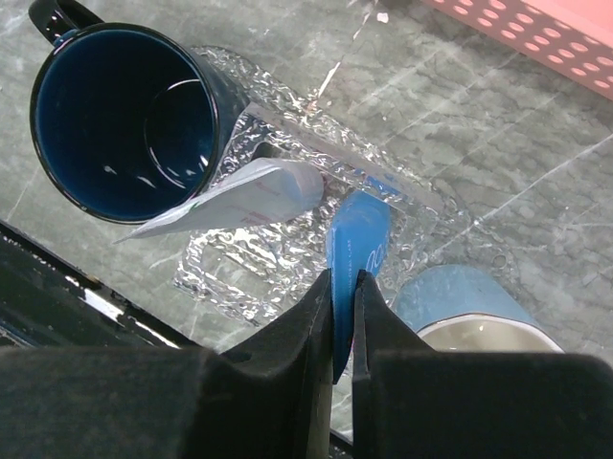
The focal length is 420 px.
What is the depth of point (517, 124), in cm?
25.9
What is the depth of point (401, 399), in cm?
3.1
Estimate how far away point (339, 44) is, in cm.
25.8
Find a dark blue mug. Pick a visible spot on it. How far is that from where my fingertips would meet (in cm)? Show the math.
Where the fingertips would meet: at (346, 279), depth: about 14.9 cm
Dark blue mug: at (136, 107), depth: about 24.5 cm
Ahead = object depth - fingertip depth = 24.5 - 14.9 = 9.6 cm
Right of the fingertips: about -12.9 cm
Down from the fingertips: about -9.0 cm
Straight-line distance = sqrt(ahead^2 + right^2 + down^2) = sqrt(9.6^2 + (-12.9)^2 + (-9.0)^2) = 18.4 cm
